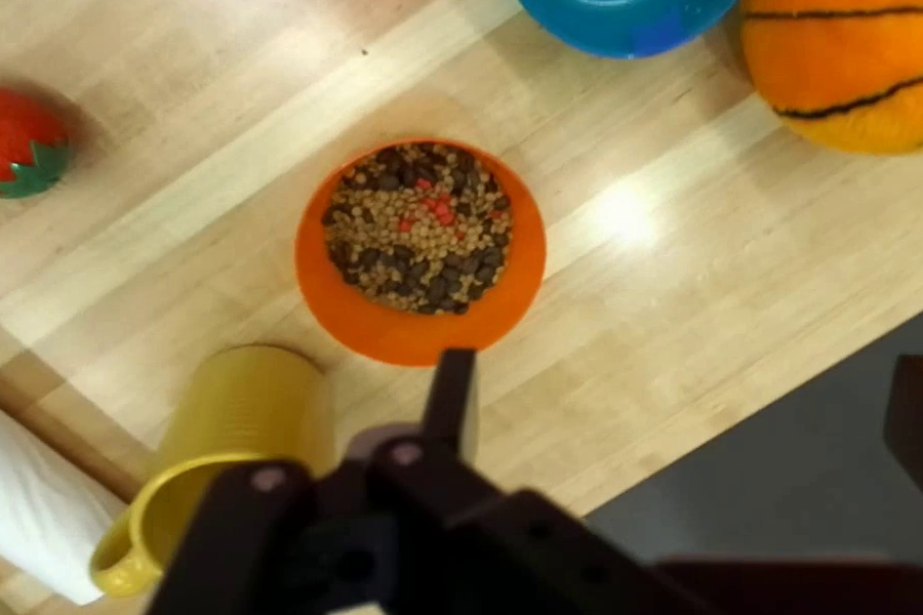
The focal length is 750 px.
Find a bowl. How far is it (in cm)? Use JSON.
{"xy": [393, 332], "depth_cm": 40.0}
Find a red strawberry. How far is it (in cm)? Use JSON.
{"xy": [6, 142], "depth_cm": 30.8}
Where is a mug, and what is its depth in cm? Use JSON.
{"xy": [249, 404], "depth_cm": 36.9}
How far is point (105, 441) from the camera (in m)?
0.43
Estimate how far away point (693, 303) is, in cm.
46.4
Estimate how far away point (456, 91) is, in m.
0.38
